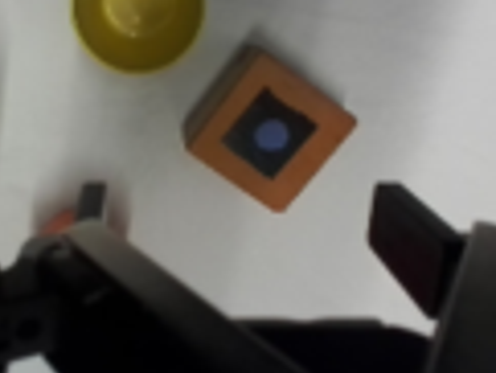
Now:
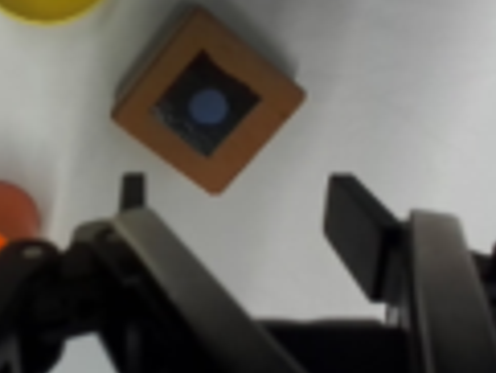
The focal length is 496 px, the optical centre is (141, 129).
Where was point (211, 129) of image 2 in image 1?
[274, 154]
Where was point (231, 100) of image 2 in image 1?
[292, 128]
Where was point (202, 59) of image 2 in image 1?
[266, 94]
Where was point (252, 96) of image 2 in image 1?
[309, 124]
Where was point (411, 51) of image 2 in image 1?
[447, 77]
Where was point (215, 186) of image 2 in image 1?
[278, 205]
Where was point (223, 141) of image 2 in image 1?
[286, 165]
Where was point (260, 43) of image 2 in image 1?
[311, 76]
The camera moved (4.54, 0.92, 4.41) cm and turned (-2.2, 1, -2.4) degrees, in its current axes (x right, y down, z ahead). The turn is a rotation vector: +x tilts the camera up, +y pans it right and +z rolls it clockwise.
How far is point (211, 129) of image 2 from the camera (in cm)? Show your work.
Match in image 1: (274, 154)
Lens distortion: small
With the camera's turn undone = (274, 154) rotated by (2.2, -1, 2.4) degrees = (264, 140)
Disparity in x = 264 − 211 = 53 px
Pixels from centre = 264 − 141 = 123 px
Depth = (focal length × move right − pixels from centre × move ahead) ÷ disparity = (496 × 4.54 − 123 × 4.41) ÷ 53 = (2251.84 − 542.43) ÷ 53 = 1709.41 ÷ 53 = 32.3 cm
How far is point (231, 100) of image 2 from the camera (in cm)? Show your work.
Match in image 1: (292, 128)
Lens distortion: small
With the camera's turn undone = (292, 128) rotated by (2.2, -1, 2.4) degrees = (283, 115)
Disparity in x = 283 − 231 = 52 px
Pixels from centre = 283 − 141 = 142 px
Depth = (focal length × move right − pixels from centre × move ahead) ÷ disparity = (496 × 4.54 − 142 × 4.41) ÷ 52 = (2251.84 − 626.22) ÷ 52 = 1625.62 ÷ 52 = 31.3 cm
